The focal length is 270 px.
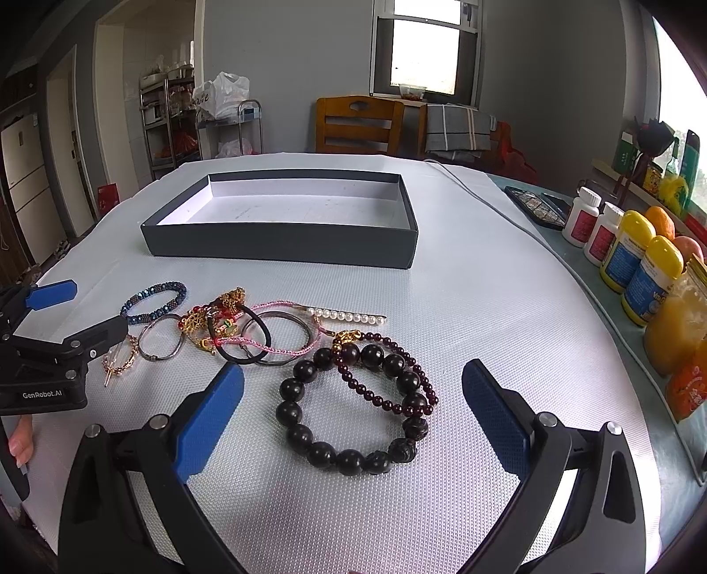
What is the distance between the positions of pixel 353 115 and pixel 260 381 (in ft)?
4.139

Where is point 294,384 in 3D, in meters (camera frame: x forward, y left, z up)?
(0.143, 0.031, -0.053)

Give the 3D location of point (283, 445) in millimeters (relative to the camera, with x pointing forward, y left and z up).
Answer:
(126, 36, -84)

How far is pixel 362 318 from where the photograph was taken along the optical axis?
19.5 centimetres

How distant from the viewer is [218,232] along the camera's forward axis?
0.231 metres

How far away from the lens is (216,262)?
249 millimetres

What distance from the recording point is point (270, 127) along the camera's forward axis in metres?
1.156

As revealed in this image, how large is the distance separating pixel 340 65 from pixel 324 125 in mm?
332

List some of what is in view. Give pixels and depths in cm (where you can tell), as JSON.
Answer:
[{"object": "pearl hair pin", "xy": [348, 316], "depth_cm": 19.5}, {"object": "thinner dark red bead strand", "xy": [377, 401]}, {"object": "large black bead bracelet", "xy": [309, 441]}]

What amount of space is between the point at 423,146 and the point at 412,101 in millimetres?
227

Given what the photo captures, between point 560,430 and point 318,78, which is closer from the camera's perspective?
point 560,430

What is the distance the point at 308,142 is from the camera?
1.227 meters

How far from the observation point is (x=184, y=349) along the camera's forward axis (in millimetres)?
168

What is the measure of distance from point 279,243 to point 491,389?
20.7 cm

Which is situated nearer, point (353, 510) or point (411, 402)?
point (353, 510)

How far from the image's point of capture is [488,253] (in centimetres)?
27.9

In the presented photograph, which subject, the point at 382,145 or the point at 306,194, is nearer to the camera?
the point at 306,194

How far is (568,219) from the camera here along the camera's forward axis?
32.3cm
